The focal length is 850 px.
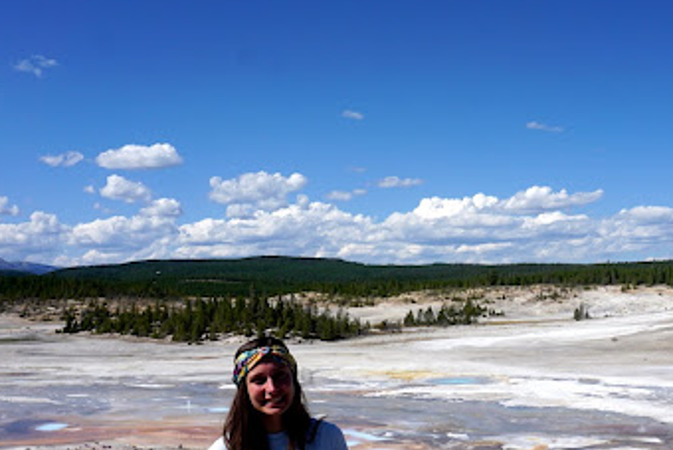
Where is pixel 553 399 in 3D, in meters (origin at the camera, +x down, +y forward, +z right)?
(4.55, 21.32, 5.64)

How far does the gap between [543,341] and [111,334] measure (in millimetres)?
24575

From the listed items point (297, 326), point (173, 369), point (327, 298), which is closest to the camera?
point (173, 369)

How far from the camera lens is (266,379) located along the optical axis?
10.7 ft

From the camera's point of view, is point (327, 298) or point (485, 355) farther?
point (327, 298)

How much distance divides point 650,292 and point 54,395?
1784 inches

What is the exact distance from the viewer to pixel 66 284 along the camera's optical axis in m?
69.6

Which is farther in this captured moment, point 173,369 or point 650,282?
point 650,282

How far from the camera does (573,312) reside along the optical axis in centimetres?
5431

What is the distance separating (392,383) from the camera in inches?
1011

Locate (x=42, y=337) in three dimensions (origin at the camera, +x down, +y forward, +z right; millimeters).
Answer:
(6081, 46929, -15417)

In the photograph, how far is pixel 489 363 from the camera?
98.3ft

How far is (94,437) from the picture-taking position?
17.7 metres

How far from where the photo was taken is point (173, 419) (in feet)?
65.1

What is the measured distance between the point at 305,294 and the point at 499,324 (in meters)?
29.0

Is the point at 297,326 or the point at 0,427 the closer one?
the point at 0,427

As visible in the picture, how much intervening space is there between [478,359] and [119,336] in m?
23.4

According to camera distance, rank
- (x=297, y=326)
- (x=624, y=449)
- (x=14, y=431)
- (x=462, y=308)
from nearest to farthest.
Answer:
(x=624, y=449)
(x=14, y=431)
(x=297, y=326)
(x=462, y=308)

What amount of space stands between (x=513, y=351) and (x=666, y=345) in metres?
6.06

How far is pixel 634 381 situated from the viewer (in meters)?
23.5

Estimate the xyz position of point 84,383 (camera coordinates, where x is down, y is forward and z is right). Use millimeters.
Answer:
(5049, 27676, -7887)

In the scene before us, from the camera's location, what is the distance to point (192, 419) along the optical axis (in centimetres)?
1979

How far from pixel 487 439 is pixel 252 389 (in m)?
14.5
